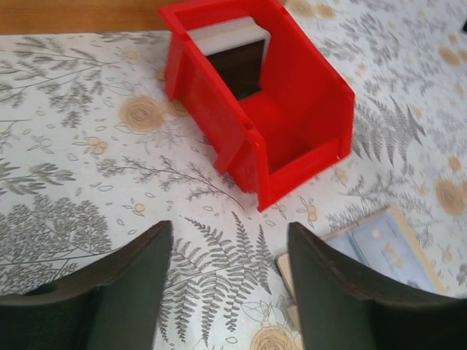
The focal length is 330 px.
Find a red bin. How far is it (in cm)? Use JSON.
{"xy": [277, 131], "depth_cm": 34.7}
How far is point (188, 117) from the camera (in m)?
0.33
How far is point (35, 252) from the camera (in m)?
0.24
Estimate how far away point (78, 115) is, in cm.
29.0
